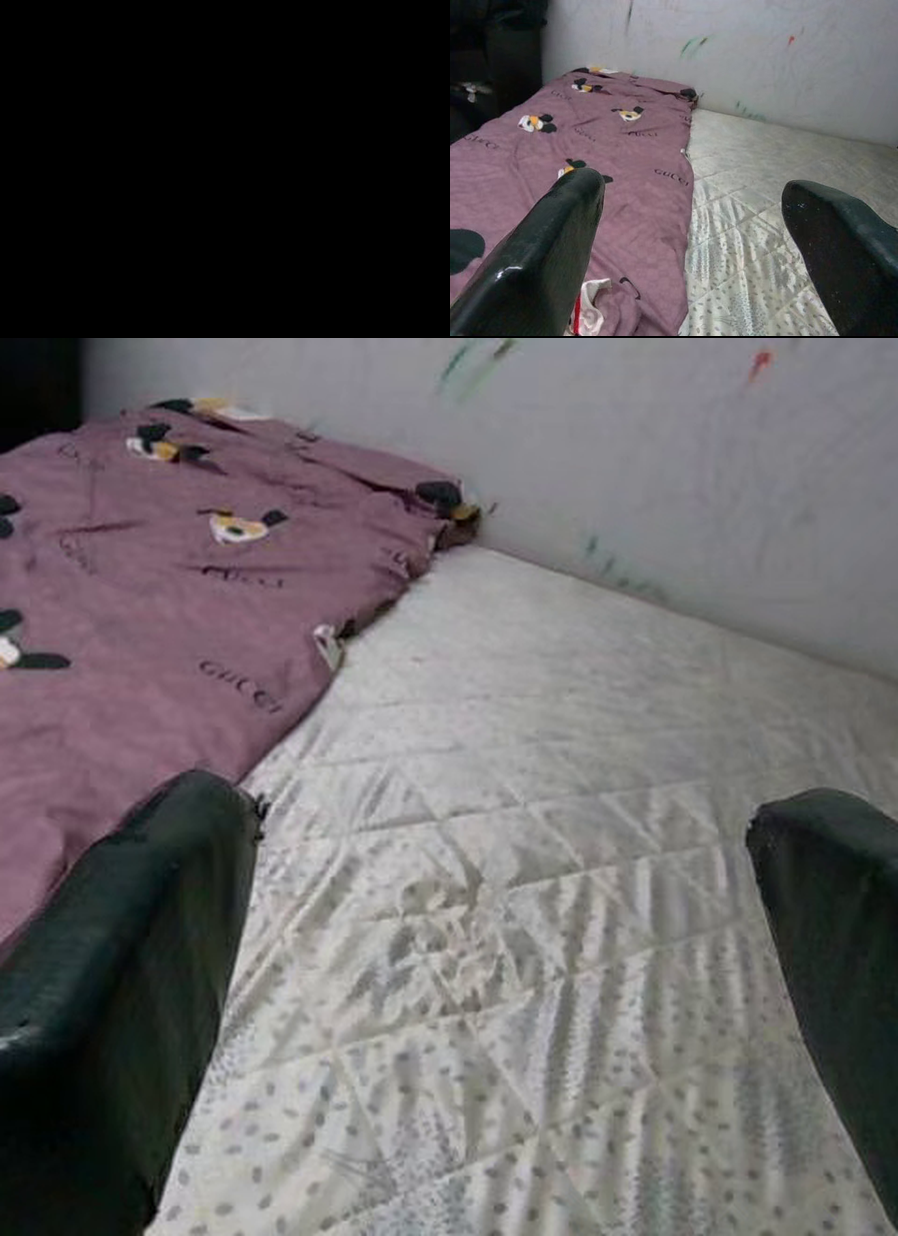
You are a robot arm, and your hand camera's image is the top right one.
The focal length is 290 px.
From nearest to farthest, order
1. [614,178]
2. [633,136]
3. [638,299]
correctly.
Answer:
1. [638,299]
2. [614,178]
3. [633,136]

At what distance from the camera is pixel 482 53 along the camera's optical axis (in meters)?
1.009

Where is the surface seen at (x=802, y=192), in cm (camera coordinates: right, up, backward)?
(4.0, -0.8, -9.0)

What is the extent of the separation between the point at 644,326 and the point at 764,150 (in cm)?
87.1

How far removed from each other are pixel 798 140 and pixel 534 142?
108.8 cm

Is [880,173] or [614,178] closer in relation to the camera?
[614,178]

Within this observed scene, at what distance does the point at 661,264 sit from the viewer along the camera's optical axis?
0.492 metres

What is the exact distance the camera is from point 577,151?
801mm

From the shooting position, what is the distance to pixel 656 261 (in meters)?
0.496

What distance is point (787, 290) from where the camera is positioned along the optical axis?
54.0 centimetres

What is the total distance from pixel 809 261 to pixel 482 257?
1.740 feet

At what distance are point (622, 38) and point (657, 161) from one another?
777mm

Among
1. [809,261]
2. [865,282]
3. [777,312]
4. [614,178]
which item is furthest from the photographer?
[614,178]

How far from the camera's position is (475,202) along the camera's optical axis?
56.9cm

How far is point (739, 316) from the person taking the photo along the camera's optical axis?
476 millimetres

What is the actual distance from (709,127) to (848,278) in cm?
117.5

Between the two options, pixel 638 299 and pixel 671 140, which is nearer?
pixel 638 299

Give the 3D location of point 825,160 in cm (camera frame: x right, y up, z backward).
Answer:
(61.5, 3.4, -116.6)

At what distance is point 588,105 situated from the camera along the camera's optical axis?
107.4 centimetres

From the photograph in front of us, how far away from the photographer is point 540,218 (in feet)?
0.218

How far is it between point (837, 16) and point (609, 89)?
1044 millimetres

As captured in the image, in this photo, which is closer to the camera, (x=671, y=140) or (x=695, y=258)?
(x=695, y=258)

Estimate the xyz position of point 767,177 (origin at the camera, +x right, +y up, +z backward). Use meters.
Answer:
(0.299, -0.031, -0.928)
